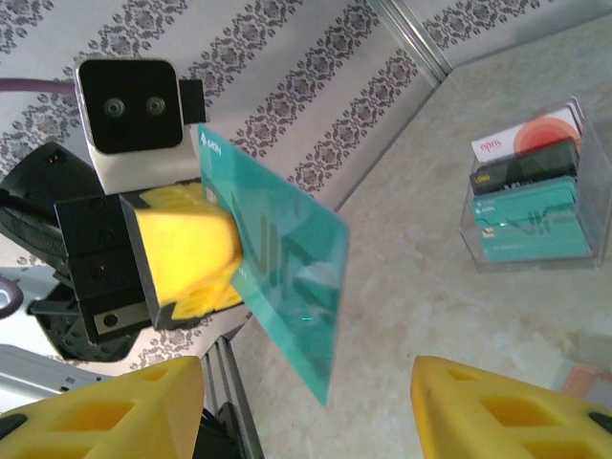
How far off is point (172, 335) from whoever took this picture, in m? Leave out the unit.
0.735
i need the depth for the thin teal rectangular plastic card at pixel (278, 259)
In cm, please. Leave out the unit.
10.5
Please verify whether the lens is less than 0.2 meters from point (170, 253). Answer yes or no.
yes
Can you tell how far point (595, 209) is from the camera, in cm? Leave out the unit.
29.3
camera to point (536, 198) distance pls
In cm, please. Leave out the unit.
30.9
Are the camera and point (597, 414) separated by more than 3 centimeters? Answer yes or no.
yes
